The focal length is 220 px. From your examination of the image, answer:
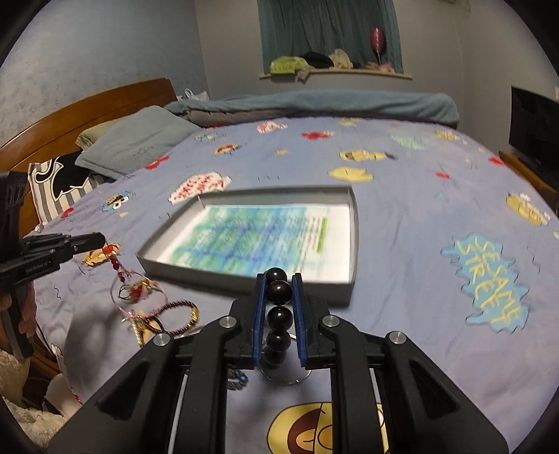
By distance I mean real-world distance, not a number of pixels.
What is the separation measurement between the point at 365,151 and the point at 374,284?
1.516 ft

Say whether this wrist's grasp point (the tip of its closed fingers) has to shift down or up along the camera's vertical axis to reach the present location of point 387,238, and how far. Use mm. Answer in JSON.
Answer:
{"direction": "up", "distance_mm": 24}

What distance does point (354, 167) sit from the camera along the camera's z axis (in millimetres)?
464

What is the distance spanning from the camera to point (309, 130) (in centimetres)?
81.2

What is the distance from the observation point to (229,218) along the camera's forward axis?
37.0 cm

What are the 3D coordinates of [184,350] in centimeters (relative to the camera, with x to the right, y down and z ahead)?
(-3.5, 4.6, 6.7)

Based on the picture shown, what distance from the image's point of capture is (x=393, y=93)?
882mm

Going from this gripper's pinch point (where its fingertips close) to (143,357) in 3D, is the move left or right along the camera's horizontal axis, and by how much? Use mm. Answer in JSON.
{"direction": "left", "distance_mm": 47}

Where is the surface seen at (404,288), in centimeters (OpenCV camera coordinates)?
(13.7, 6.4, 19.5)

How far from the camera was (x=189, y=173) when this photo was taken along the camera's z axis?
0.606 m

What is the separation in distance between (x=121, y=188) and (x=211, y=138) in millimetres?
483

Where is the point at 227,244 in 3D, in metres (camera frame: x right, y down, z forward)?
(-0.072, 0.023, 0.311)

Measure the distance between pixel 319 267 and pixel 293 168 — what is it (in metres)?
0.321

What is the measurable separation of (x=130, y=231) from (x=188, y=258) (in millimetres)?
225

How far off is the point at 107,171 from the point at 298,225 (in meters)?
0.904

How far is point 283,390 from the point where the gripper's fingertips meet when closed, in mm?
98

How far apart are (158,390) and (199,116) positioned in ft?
4.759

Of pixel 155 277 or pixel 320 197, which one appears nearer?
pixel 155 277

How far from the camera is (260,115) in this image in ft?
3.594

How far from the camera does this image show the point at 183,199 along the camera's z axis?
467 mm

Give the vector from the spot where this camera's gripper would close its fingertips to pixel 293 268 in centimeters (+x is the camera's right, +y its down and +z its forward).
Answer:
(1.9, 1.1, 12.3)

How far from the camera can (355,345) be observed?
65 mm

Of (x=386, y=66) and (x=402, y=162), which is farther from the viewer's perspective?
(x=386, y=66)

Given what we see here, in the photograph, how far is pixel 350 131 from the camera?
74.0 cm

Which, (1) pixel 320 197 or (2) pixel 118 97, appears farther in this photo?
(2) pixel 118 97

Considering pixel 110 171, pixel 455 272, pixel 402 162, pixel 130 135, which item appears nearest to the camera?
pixel 455 272

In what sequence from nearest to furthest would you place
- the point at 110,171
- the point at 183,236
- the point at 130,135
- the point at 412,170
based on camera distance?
the point at 183,236 → the point at 412,170 → the point at 110,171 → the point at 130,135
